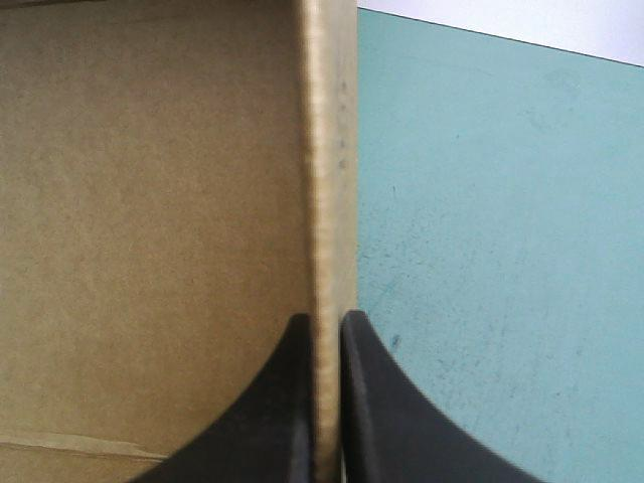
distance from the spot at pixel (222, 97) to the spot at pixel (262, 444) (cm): 12.3
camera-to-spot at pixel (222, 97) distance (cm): 16.5
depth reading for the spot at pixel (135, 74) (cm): 16.9
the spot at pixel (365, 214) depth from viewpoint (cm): 47.7
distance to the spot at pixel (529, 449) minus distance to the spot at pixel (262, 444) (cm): 32.1
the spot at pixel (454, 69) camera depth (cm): 54.3
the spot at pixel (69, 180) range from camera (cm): 18.1
